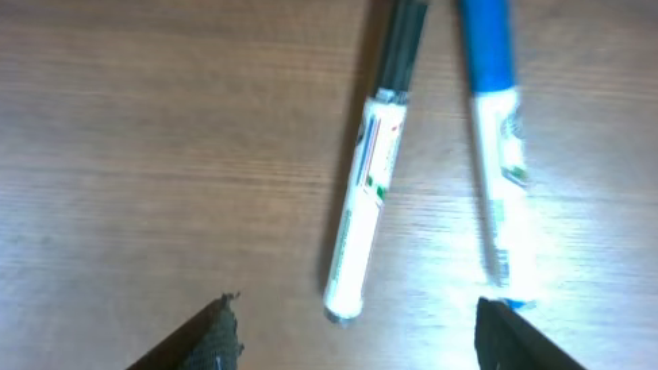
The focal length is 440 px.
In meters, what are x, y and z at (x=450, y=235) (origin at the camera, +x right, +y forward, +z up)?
(0.054, 0.191, -0.022)

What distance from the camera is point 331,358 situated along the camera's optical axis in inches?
8.63

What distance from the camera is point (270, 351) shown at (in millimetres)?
218

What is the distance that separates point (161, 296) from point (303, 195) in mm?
82

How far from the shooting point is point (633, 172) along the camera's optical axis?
0.179 meters

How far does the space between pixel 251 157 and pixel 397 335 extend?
0.111 m

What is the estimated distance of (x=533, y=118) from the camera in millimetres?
170

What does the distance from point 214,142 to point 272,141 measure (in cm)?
2.3

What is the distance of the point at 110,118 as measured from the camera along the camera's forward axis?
0.172 metres

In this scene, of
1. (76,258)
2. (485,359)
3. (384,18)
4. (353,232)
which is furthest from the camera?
(76,258)

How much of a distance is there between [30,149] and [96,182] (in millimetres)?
27

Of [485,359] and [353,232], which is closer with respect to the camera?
[485,359]

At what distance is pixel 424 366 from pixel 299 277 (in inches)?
3.22

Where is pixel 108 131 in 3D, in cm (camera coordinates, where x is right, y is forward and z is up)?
(-8.5, 17.4, 2.1)

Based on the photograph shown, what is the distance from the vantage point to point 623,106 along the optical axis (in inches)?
6.58

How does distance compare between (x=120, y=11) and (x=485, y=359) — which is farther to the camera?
(x=120, y=11)

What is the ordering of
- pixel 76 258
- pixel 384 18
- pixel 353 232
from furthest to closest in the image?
pixel 76 258 → pixel 353 232 → pixel 384 18

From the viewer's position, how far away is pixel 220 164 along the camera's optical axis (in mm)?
179

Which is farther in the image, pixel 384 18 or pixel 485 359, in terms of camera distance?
pixel 384 18

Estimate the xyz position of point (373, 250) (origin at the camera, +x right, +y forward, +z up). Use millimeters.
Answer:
(20, 194, -29)

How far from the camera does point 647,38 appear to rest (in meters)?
0.156

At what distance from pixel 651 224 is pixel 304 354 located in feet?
0.567

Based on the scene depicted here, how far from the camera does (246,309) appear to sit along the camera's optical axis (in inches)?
8.17
